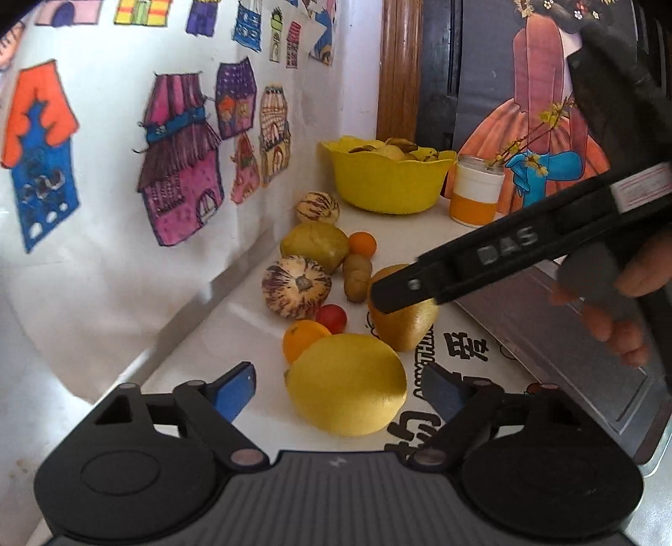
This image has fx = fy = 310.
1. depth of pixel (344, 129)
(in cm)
Around 56.0 centimeters
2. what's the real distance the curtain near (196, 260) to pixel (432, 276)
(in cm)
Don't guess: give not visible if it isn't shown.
not visible
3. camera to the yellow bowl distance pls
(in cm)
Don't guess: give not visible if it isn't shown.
Around 40.6 centimeters
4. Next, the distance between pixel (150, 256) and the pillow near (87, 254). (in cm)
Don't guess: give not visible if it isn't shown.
not visible
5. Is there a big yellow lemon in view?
Yes
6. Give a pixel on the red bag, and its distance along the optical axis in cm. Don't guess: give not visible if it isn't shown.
not visible
